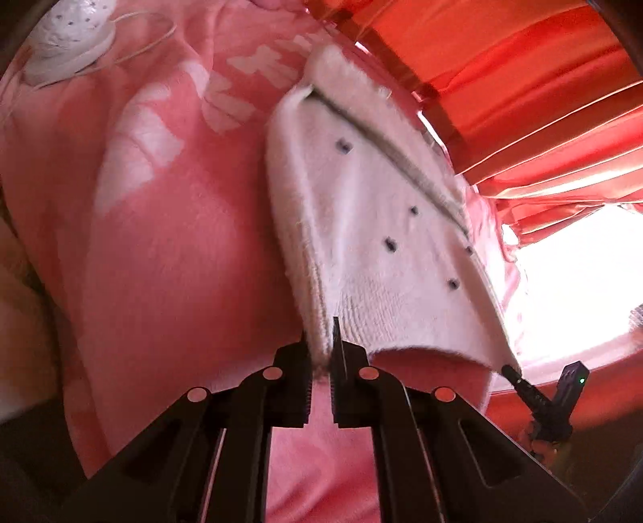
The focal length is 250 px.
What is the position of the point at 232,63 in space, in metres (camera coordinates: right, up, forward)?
(-0.110, 0.249, 0.223)

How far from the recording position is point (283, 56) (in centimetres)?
28.4

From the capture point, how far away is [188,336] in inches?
5.53

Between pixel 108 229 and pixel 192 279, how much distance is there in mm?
71

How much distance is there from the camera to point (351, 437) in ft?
0.636

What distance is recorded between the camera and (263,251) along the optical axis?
0.190 m

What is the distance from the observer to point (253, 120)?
0.222m

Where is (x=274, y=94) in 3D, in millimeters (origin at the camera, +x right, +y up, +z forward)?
(-56, 204, 250)

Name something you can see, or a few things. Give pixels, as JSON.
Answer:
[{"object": "pleated orange curtain", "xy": [502, 81]}, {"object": "white dotted round gadget", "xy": [68, 31]}]

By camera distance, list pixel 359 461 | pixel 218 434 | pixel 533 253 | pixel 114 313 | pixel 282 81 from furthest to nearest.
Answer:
pixel 533 253 → pixel 282 81 → pixel 359 461 → pixel 114 313 → pixel 218 434

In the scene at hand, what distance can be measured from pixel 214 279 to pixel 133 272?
58mm

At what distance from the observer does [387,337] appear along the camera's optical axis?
18.7 cm

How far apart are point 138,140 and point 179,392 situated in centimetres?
18.7

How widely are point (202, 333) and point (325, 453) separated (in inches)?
5.91

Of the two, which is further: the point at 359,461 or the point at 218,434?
the point at 359,461

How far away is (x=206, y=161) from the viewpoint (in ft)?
0.590

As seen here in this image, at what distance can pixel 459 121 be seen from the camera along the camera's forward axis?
0.568m

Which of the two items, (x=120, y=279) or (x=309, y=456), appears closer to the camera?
(x=120, y=279)
